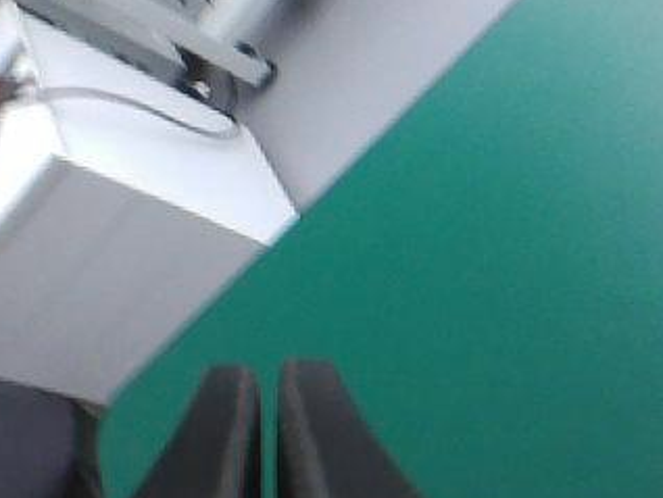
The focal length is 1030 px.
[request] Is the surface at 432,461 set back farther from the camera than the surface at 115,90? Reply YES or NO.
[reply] NO.
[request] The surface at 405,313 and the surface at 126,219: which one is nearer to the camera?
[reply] That would be the surface at 405,313.
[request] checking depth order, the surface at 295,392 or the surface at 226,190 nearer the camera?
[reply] I'd say the surface at 295,392.
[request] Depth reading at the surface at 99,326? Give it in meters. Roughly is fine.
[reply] 1.6 m or so.
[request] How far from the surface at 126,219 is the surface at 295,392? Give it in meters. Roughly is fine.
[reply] 1.4 m or so.
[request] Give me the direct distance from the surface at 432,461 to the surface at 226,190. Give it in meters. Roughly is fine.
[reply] Estimated: 1.2 m.
